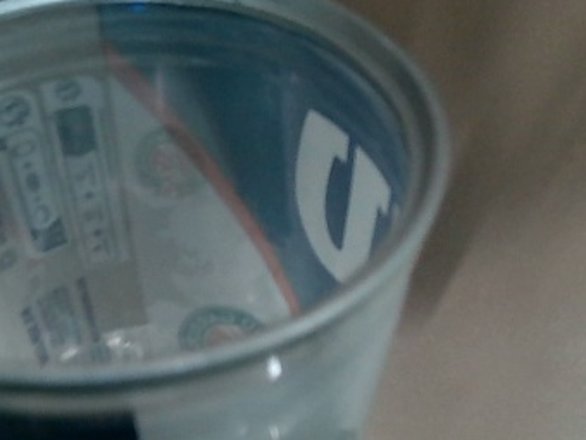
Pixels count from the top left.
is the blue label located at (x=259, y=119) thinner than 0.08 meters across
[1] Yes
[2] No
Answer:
1
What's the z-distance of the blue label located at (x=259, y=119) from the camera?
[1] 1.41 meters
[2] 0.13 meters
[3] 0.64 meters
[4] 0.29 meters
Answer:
2
